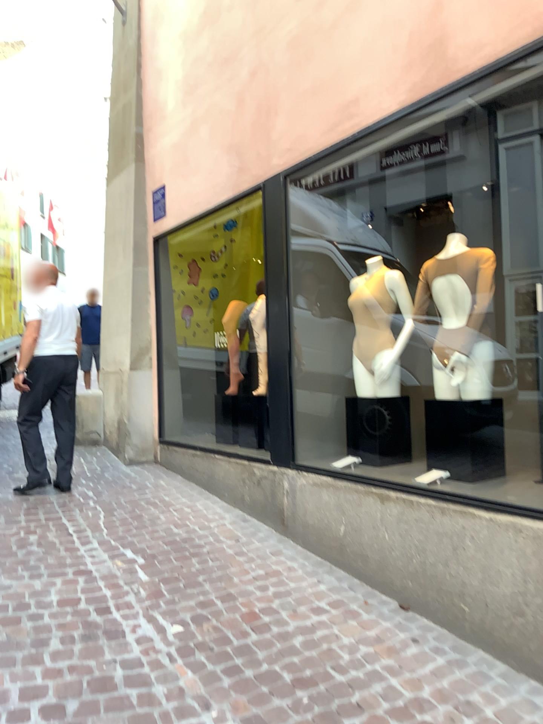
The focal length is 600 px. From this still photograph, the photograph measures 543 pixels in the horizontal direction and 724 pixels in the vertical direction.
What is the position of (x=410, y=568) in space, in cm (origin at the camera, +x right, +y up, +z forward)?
(65, -99, 284)

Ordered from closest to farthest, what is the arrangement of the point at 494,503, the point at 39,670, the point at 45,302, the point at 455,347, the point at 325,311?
the point at 39,670 → the point at 494,503 → the point at 455,347 → the point at 325,311 → the point at 45,302

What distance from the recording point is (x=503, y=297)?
330 cm

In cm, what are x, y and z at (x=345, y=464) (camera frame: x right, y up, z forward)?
(43, -61, 355)

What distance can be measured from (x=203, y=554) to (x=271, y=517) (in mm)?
596

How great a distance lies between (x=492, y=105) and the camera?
2.79m

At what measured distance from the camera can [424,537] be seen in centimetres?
277

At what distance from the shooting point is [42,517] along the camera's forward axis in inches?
151

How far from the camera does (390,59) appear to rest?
2.90 m

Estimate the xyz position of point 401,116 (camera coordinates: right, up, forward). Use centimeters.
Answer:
(62, 117, 288)

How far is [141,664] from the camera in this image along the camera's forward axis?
7.70 feet

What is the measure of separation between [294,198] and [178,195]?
145 cm

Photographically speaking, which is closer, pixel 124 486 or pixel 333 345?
pixel 333 345

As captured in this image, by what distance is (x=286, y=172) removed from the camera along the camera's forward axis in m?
3.60

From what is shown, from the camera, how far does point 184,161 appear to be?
4793mm

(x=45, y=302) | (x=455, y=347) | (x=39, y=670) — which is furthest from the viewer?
(x=45, y=302)

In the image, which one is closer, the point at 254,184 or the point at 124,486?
the point at 254,184

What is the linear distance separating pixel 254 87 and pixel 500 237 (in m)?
1.87

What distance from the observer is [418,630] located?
2.66 meters

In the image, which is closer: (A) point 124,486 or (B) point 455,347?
(B) point 455,347

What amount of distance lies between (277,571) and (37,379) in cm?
225

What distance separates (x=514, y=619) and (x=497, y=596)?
0.10m

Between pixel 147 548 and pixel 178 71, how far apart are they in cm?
376
